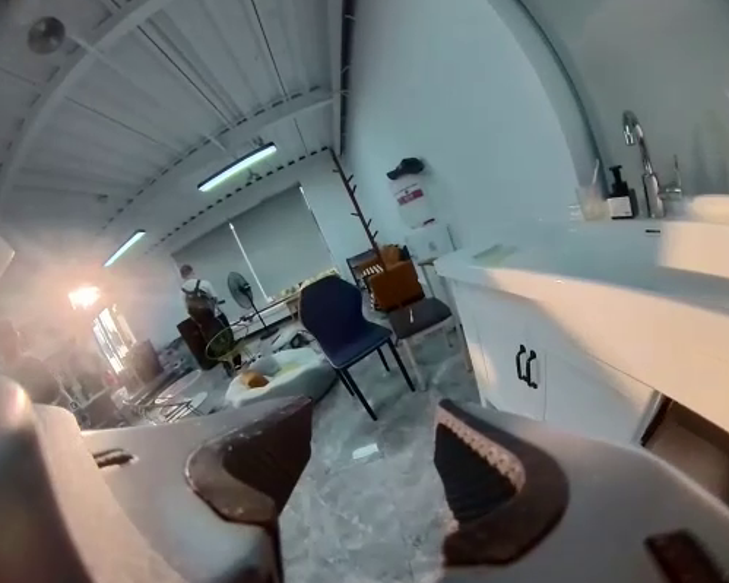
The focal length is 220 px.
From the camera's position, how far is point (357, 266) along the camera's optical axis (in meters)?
4.152

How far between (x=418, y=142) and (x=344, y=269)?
3.581 m

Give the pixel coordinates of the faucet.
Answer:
[652,190]

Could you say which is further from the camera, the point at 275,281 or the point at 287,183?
the point at 275,281

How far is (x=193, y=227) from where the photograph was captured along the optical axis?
4200 mm

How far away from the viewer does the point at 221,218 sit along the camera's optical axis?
4.264 m

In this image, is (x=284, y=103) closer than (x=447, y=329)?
No

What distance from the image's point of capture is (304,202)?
446.1cm

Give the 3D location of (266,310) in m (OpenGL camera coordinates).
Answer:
(-2.147, -0.411, -4.604)

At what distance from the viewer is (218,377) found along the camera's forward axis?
315.3 cm

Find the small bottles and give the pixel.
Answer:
(618,193)

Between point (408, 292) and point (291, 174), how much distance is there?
368.7 centimetres

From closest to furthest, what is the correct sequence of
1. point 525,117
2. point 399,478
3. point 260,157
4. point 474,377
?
point 525,117
point 399,478
point 474,377
point 260,157

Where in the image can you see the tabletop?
(563,252)

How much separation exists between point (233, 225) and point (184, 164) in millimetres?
2141

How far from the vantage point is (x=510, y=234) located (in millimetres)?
700

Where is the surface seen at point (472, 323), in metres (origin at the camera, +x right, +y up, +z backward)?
(0.385, -0.114, -0.727)

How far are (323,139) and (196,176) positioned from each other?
233.8 cm

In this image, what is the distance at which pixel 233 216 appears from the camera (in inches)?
169.58

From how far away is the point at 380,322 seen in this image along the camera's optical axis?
269.2 centimetres
